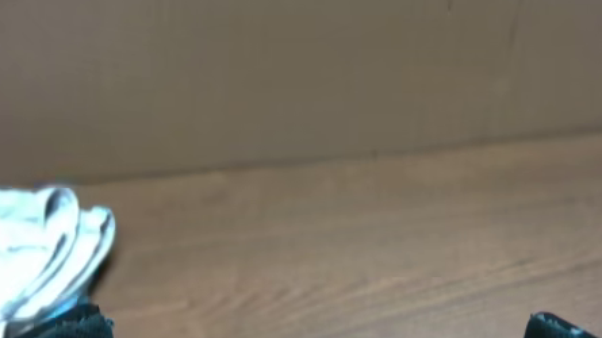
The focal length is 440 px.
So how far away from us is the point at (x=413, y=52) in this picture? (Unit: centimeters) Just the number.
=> 58.7
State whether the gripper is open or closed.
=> Open.
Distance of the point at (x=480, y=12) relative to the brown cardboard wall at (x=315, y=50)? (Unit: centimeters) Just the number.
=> 22.1
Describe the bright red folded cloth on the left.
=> It's white or pale blue, not red.
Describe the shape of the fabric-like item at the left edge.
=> It looks like a folded bundle with rounded, layered folds on its right side.
